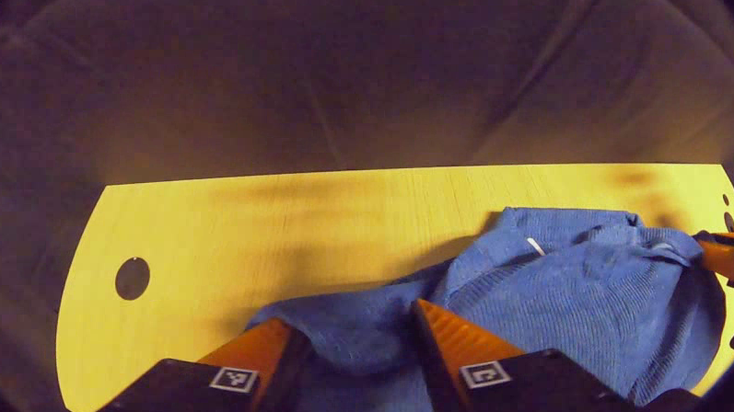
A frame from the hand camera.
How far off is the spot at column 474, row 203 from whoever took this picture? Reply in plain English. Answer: In camera coordinates, the spot at column 474, row 203 has a depth of 252 mm.
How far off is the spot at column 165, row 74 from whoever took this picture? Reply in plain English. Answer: In camera coordinates, the spot at column 165, row 74 has a depth of 137 mm.
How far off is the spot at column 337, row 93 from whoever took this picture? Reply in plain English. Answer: In camera coordinates, the spot at column 337, row 93 has a depth of 171 mm.
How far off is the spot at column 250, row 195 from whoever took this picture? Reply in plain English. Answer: In camera coordinates, the spot at column 250, row 195 has a depth of 265 mm.
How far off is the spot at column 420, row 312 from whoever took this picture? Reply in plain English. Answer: In camera coordinates, the spot at column 420, row 312 has a depth of 136 mm.
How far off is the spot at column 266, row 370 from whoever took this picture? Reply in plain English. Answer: In camera coordinates, the spot at column 266, row 370 has a depth of 79 mm.
